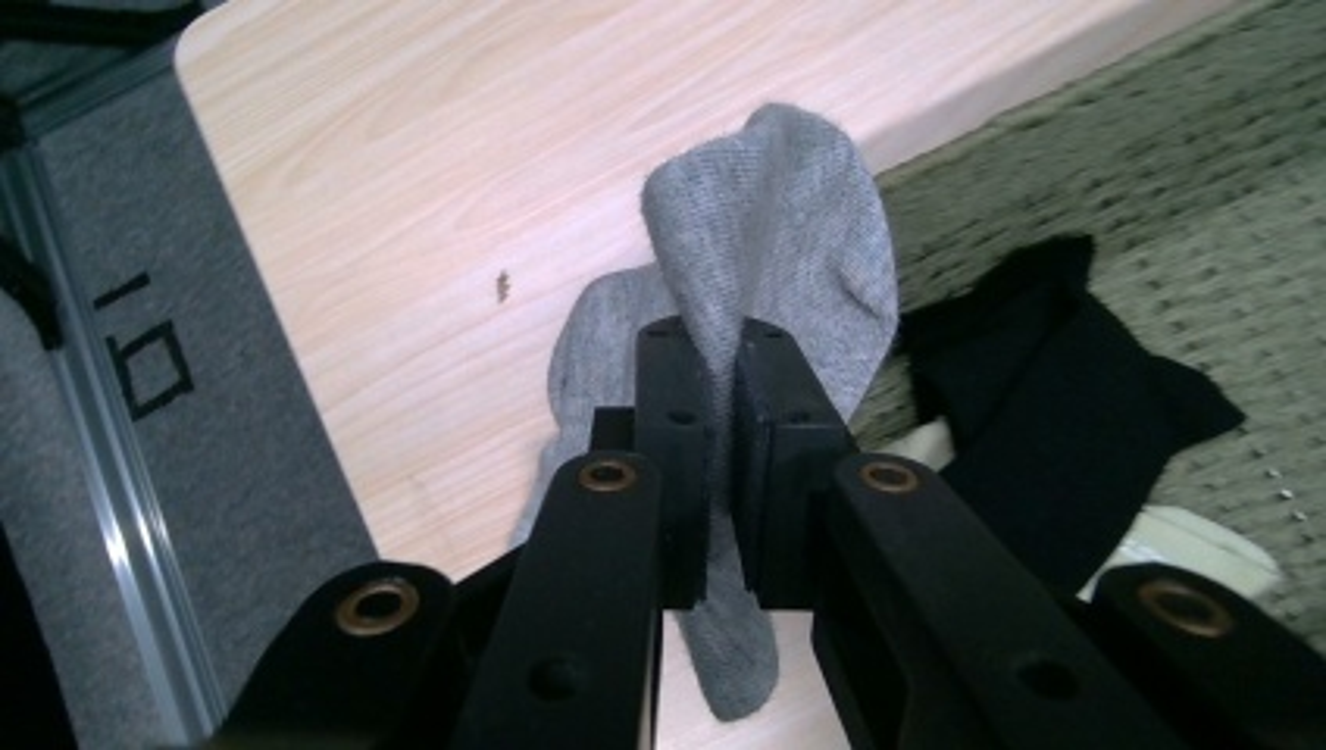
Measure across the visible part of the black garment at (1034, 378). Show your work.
True size ≈ 11.0 cm
Edges: (963, 295), (1140, 502)
Size in the image = sqrt((1140 - 963)^2 + (502 - 295)^2) = 272 px
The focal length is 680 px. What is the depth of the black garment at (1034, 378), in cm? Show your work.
Depth = focal length * true size / size in the image = 680 * 11.0 / 272 = 27.5 cm
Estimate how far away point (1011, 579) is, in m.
0.06
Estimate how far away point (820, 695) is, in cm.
30.1
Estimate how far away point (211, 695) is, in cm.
98.1
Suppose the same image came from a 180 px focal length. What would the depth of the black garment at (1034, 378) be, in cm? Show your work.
Depth = focal length * true size / size in the image = 180 * 11.0 / 272 = 7.3 cm
